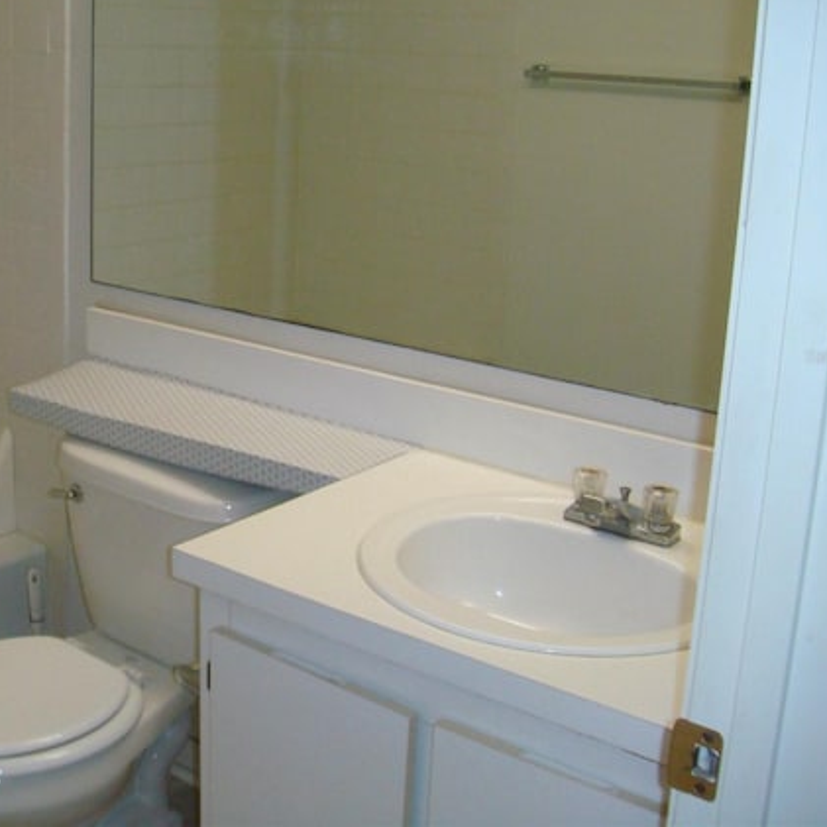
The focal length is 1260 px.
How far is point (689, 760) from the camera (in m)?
0.776
